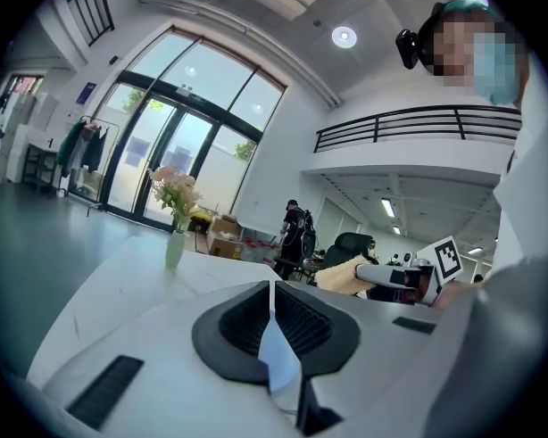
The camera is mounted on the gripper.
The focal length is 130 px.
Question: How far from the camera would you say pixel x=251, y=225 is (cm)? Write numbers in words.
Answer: Two hundred fifty-six centimetres

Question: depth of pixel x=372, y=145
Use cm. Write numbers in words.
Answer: One hundred eighty-three centimetres

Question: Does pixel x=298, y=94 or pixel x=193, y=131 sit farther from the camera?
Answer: Pixel x=298, y=94

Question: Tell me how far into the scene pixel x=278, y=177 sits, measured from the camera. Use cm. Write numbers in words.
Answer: Two hundred eighty-five centimetres

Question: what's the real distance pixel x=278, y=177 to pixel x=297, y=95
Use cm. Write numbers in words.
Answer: Two hundred thirty-three centimetres

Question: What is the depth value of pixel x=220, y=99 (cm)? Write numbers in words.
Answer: Two hundred ten centimetres

